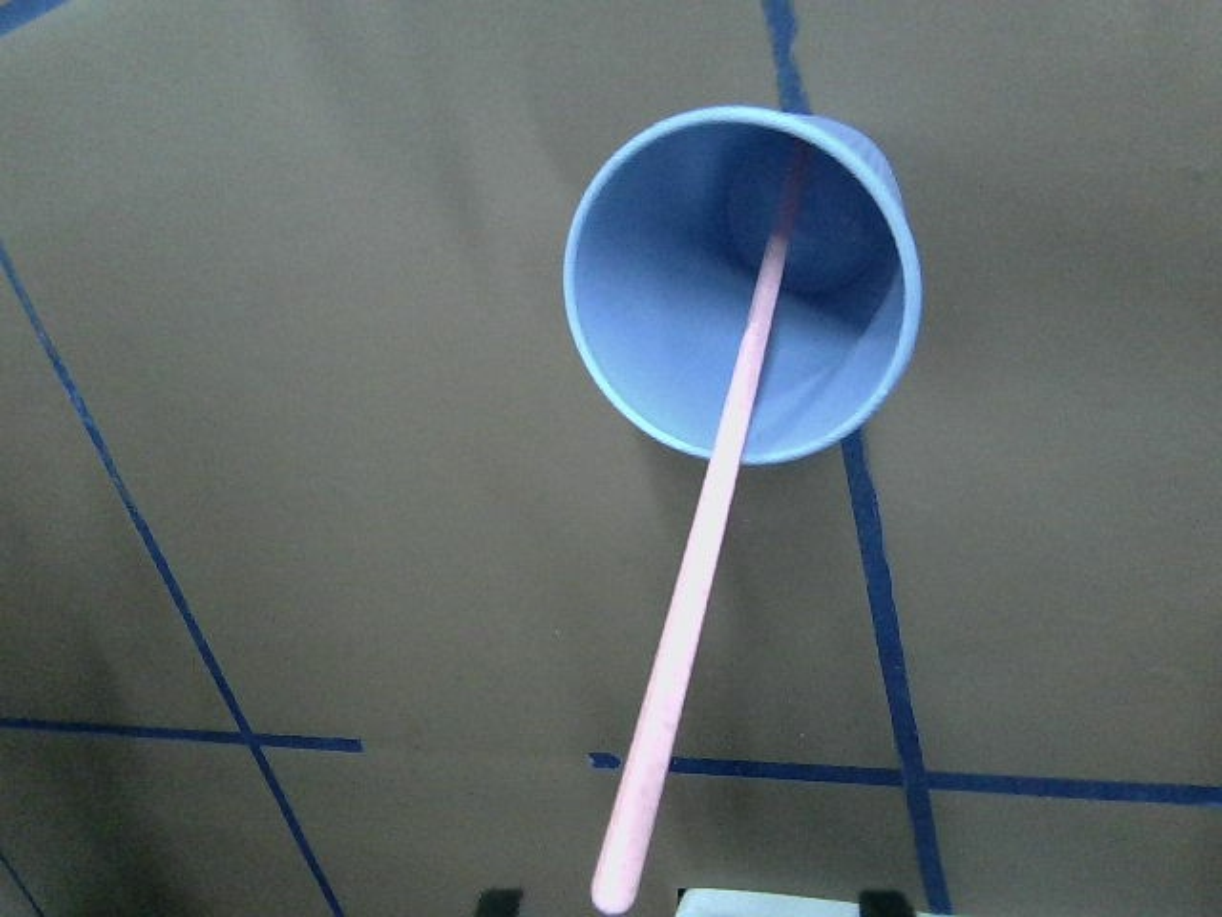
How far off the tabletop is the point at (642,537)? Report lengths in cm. 0.0
